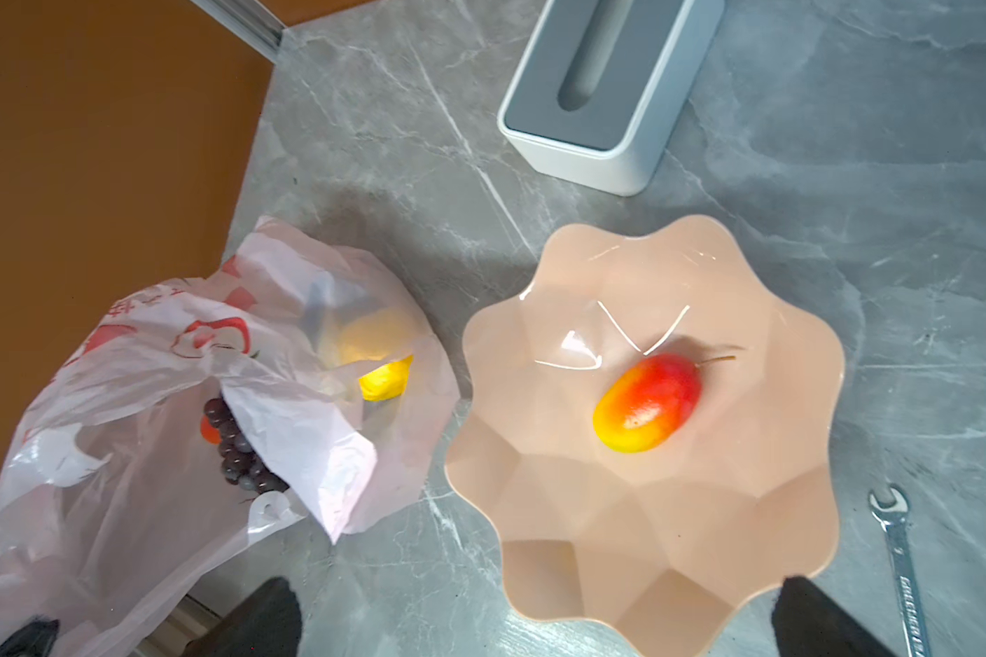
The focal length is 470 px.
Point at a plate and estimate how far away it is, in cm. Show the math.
Location: (650, 543)
Edge pixels: (454, 437), (827, 447)
Span in the image = √((827 − 454)² + (447 − 437)²) = 373 px
Actual span ≈ 24.0 cm
Distance from the camera = focal length × actual span / span in the image = 470 × 24.0 / 373 = 30.2 cm
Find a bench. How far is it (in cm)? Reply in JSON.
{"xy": [977, 288], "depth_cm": 27.9}
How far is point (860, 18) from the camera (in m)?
0.340
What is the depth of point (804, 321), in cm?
26.5
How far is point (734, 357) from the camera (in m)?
0.309
